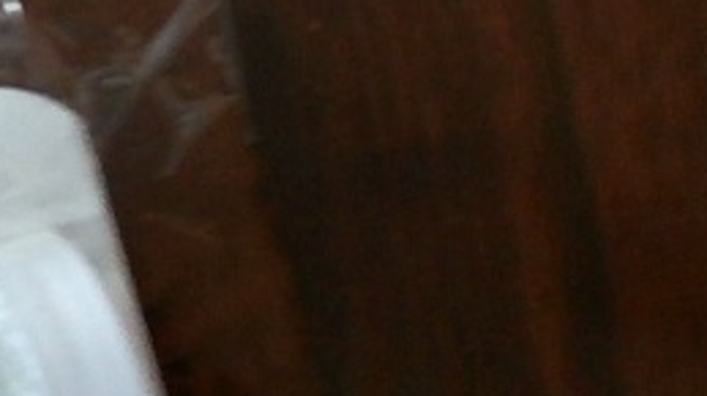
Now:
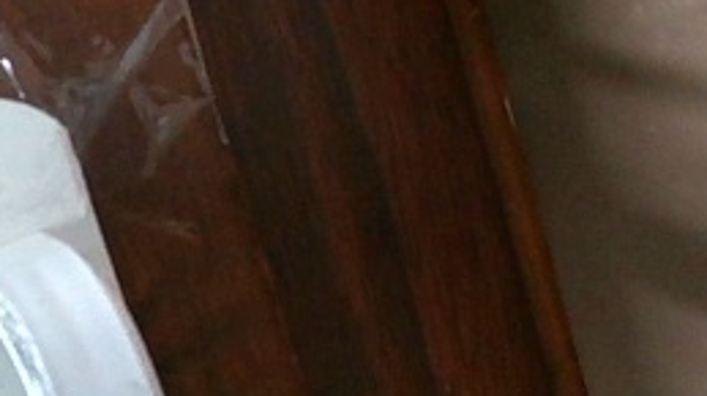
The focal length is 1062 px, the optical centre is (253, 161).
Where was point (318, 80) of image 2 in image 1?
[532, 90]
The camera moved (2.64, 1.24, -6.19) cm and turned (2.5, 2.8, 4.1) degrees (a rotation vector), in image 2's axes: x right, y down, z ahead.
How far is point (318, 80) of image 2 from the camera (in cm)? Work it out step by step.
Same point in image 1: (532, 90)
Lens distortion: small
With the camera's turn undone = (532, 90) rotated by (-2.5, -2.8, -4.1) degrees = (473, 119)
Disparity in x = 473 - 318 = 155 px
Pixels from centre = 473 - 253 = 220 px
Depth = (focal length * move right - pixels from centre * move ahead) / disparity = (1062 * 2.64 - 220 * (-6.19)) / 155 = (2803.68 - (-1361.8)) / 155 = 4165.48 / 155 = 26.9 cm
